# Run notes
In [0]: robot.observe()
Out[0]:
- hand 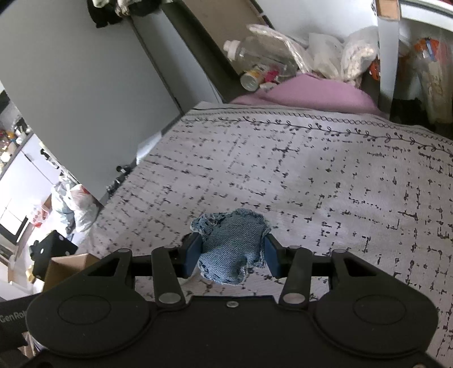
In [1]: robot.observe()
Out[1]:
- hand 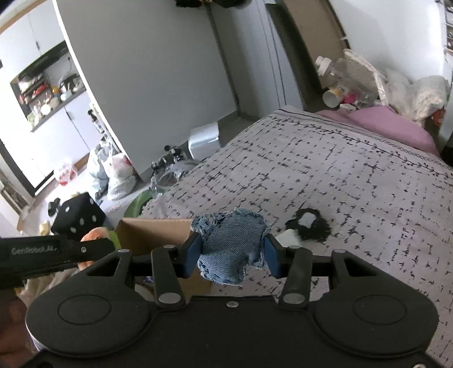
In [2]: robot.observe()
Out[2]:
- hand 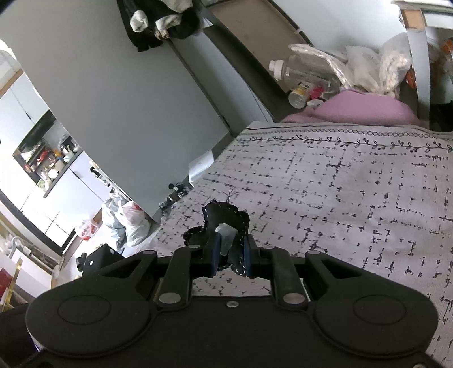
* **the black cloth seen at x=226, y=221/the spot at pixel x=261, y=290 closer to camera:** the black cloth seen at x=226, y=221
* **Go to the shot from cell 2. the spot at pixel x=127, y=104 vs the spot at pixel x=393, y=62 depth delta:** 799 mm
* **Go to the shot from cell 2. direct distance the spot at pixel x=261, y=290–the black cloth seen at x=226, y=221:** 173 mm
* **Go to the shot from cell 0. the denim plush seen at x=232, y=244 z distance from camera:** 129 mm
